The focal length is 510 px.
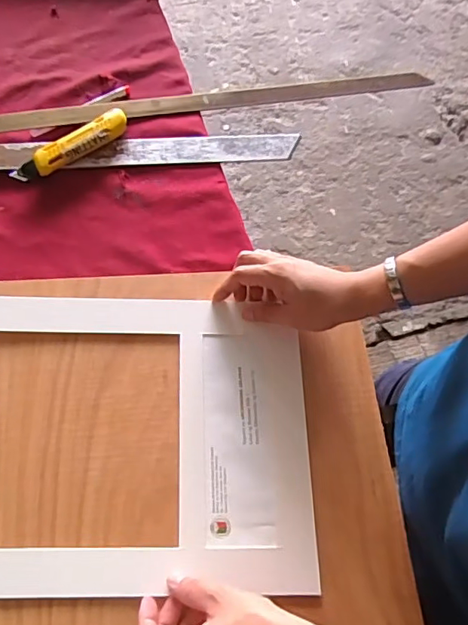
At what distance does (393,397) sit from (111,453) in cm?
36.5

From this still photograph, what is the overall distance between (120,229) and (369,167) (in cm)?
123.8

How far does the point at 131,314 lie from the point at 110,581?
0.822 feet

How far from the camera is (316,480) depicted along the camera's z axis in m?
0.517

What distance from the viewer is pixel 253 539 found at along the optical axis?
487 millimetres

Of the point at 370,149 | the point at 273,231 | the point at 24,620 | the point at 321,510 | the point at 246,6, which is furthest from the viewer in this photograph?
the point at 246,6

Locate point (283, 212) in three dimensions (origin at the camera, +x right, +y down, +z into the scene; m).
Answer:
(0.138, -0.302, 1.536)

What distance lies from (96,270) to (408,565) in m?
0.426

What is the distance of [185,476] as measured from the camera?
1.627ft

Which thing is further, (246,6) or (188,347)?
(246,6)

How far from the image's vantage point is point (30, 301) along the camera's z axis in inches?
20.76

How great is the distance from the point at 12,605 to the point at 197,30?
5.862 feet

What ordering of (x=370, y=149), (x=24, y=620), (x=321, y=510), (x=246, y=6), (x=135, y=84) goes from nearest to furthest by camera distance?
1. (x=24, y=620)
2. (x=321, y=510)
3. (x=135, y=84)
4. (x=370, y=149)
5. (x=246, y=6)

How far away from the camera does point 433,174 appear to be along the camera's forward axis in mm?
1660

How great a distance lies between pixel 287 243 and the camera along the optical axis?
1503 millimetres

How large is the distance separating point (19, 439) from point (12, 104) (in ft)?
1.372

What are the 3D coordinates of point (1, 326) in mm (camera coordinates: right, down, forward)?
(-244, 14, 513)

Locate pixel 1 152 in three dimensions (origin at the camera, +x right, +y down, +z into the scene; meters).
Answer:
(-0.282, -0.193, 0.584)

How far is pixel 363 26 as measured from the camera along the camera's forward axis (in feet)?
6.066

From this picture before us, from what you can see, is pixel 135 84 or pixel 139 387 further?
pixel 135 84

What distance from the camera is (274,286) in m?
0.510

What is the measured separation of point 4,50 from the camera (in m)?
0.649

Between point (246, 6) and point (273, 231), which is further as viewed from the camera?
point (246, 6)
